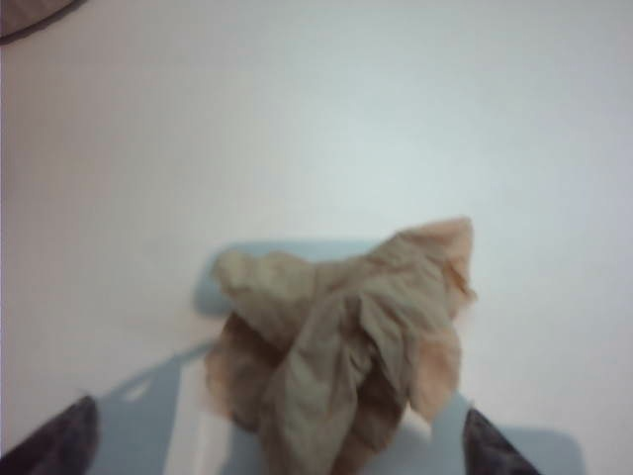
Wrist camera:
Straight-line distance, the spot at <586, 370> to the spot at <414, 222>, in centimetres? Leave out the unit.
7.2
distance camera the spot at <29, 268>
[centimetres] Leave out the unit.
17.4
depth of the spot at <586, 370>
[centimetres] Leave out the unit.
14.3
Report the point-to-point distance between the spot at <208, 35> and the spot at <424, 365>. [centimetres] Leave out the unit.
16.5
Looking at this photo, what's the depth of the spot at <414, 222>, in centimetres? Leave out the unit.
16.3
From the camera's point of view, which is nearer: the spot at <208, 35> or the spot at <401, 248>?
spot at <401, 248>
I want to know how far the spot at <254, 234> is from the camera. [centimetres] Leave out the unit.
16.9
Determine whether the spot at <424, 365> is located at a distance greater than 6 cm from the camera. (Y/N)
Y.
